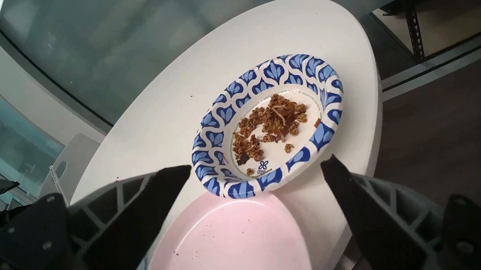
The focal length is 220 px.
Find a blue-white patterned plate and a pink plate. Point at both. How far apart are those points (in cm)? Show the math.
Blue-white patterned plate: at (303, 78), depth ≈ 25.3 cm
Pink plate: at (241, 253), depth ≈ 18.1 cm
Gap across the image ≈ 17.8 cm
Depth gap = 25.3 − 18.1 = 7.2 cm
Total distance = √(gap across the image² + depth gap²) = √(17.8² + 7.2²) = 19.2 cm
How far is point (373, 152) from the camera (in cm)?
18.0
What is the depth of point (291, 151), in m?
0.225
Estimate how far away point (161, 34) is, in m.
0.915
